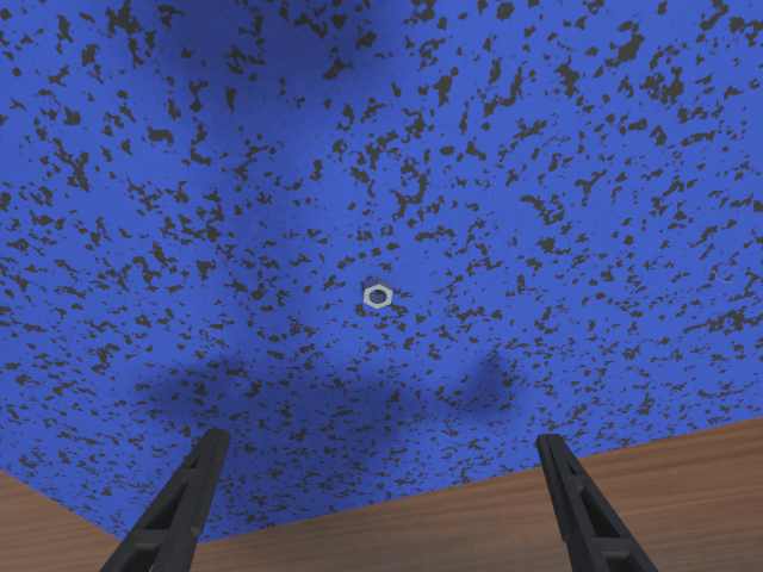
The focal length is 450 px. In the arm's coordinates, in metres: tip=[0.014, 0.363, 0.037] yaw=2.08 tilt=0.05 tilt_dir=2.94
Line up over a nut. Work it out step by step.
Nut: at (378, 298)
Spot straight below the gripper: (380, 331)
Offset right in the image ≈ -0.001 m
Offset up in the image ≈ 0.019 m
Image right, in the arm's axes = (cos(yaw), sin(yaw)) = (cos(2.08), sin(2.08)) = (-0.487, 0.873)
Image up, in the arm's axes = (-sin(yaw), cos(yaw)) = (-0.873, -0.487)
Move = offset right * image right + offset up * image up = -0.001 * (-0.487, 0.873) + 0.019 * (-0.873, -0.487) = (-0.016, -0.010) m
New position = tip + move = (0.014, 0.363) + (-0.016, -0.010) = (-0.002, 0.353) m
Length of the move = sqrt((-0.016)^2 + (-0.010)^2) = 0.019 m
Lined up before the move (within 0.02 m)? 0.019 < 0.02, so yes
